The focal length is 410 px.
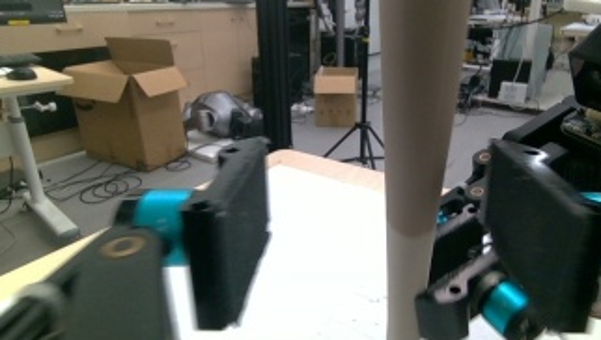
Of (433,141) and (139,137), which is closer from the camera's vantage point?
(433,141)

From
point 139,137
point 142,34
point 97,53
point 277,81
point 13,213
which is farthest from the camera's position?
point 142,34

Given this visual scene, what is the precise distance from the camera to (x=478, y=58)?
15.186 ft

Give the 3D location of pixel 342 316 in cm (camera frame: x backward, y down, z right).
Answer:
(-35.9, 12.8, 3.7)

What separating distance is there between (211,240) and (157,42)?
237.9cm

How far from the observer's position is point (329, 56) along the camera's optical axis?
3.632m

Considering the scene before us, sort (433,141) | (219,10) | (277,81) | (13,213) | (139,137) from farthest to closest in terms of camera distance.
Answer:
(219,10)
(139,137)
(13,213)
(277,81)
(433,141)

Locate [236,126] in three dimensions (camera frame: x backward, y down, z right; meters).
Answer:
(-2.525, -0.271, -0.389)

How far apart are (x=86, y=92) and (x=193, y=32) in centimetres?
105.3

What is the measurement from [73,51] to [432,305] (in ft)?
8.917

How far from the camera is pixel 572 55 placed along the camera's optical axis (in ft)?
0.452

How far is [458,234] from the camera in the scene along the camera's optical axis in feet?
0.469

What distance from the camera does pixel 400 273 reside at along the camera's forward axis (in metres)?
0.128

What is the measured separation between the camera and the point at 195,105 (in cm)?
258.8

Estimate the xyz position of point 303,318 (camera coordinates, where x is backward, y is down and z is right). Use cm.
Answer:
(-35.9, 12.8, 0.3)

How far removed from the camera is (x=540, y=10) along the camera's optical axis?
3327mm

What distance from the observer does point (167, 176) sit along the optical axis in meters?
2.174

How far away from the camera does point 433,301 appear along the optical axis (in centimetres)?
12.1

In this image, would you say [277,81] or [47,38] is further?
[47,38]

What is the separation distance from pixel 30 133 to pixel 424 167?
2655 mm

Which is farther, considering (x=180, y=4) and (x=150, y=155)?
(x=180, y=4)

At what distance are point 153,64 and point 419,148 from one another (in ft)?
7.928
